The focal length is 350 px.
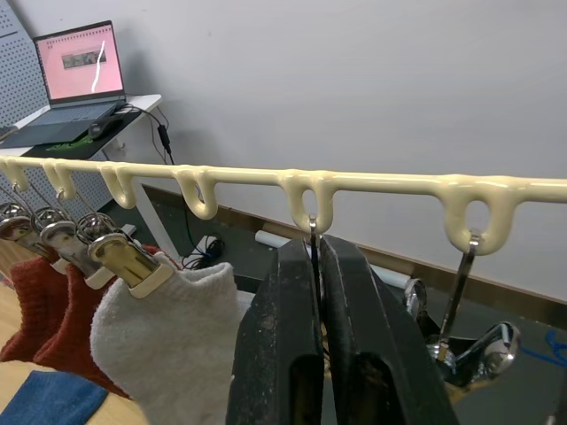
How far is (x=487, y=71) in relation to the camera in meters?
0.691

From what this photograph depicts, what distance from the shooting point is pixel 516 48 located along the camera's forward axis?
25.42 inches

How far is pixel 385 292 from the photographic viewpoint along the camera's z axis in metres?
0.071

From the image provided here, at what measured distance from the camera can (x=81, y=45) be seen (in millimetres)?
1086

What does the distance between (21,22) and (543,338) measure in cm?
203.4

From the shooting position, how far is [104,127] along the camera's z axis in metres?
0.916

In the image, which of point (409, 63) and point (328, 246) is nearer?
point (328, 246)

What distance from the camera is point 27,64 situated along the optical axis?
4.166ft

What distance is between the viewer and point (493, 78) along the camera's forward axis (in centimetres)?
69.5

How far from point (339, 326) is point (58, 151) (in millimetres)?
1056

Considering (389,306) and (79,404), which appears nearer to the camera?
(389,306)

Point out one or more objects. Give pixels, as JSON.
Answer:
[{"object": "clip", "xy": [311, 233]}]

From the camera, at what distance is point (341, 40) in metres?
0.790

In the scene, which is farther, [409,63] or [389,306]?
[409,63]

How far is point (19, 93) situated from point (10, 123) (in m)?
0.116

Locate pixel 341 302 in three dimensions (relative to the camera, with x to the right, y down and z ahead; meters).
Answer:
(0.011, 0.018, 0.069)

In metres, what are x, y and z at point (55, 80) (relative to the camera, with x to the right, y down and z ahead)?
(-0.766, -0.438, 1.148)

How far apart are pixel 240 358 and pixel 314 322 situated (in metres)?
0.015
